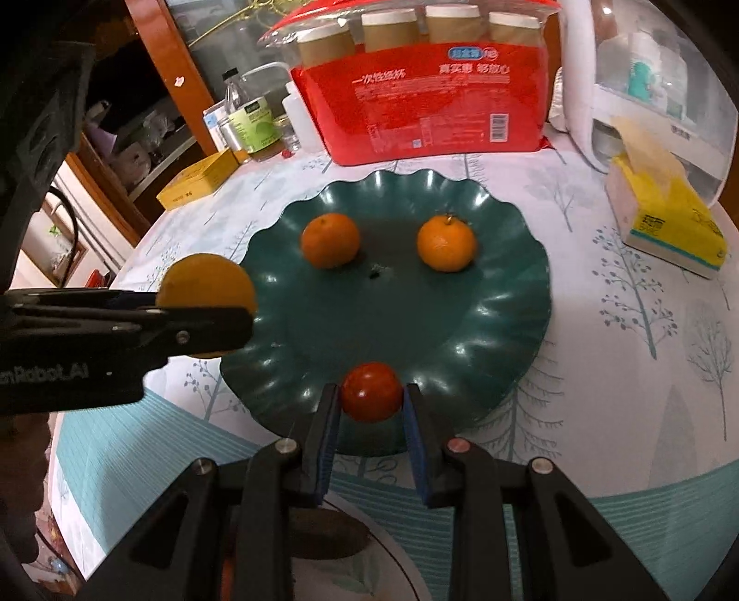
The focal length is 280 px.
With focus locked on the tomato seen at (370,389), does the small orange seen at (329,241) sit in front of the focus or behind the focus?

Behind the focus.

If the yellow fruit seen at (201,280) is nudged a bit to the left in the camera view, does the horizontal gap between it and the tomato seen at (370,389) shrink?

No.

To centre the yellow fruit seen at (201,280), which direction would be counterproductive to pan, left or right?

Right.

A robot must accept the correct claim about distance to the camera. Which does it accept: the small orange seen at (329,241) is nearer or the yellow fruit seen at (201,280) is nearer?

The yellow fruit is nearer.

